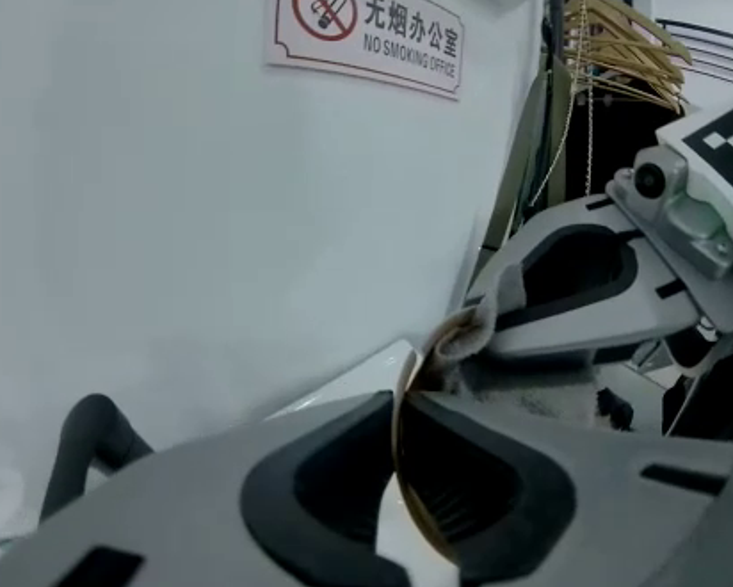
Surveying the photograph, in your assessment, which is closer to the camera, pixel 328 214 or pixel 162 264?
pixel 162 264

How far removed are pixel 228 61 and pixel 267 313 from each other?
0.23 metres

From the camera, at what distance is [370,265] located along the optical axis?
34.0 centimetres

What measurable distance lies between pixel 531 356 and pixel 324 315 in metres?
0.26

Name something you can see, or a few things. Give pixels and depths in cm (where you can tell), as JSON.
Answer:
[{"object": "cloth", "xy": [465, 337], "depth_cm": 11.2}, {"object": "brown bowl", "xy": [422, 516]}]

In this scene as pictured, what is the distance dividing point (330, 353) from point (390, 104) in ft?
1.04

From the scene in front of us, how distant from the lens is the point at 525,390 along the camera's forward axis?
4.28 inches

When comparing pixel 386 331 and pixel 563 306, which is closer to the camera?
pixel 563 306

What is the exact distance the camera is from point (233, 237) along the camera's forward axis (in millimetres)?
226

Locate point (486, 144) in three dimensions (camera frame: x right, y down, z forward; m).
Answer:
(0.194, -0.243, 0.370)

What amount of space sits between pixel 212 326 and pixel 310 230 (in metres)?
0.14

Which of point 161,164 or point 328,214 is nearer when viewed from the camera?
point 161,164

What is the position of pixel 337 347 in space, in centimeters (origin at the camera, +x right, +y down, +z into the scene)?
(-4.0, 7.4, 36.6)

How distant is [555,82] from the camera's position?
27.0cm

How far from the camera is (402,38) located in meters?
0.21

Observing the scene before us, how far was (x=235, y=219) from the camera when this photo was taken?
0.22 metres

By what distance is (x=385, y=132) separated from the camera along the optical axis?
10.37 inches

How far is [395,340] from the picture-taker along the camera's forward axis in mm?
446
